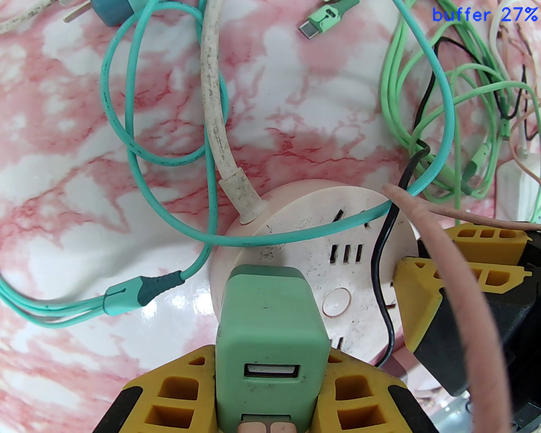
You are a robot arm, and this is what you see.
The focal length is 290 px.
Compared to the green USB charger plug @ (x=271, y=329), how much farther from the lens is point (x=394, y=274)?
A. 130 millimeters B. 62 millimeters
B
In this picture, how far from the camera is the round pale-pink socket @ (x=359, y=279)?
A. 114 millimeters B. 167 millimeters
A
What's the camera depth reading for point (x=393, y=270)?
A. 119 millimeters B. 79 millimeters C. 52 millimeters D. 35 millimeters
A
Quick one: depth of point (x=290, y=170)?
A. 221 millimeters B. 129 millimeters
B
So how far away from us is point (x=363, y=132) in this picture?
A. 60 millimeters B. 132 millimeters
B
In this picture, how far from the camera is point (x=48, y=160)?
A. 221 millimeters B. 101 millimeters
B
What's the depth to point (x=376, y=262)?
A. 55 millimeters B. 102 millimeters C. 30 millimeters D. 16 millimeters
B
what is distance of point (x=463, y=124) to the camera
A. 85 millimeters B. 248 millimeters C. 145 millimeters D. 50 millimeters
C
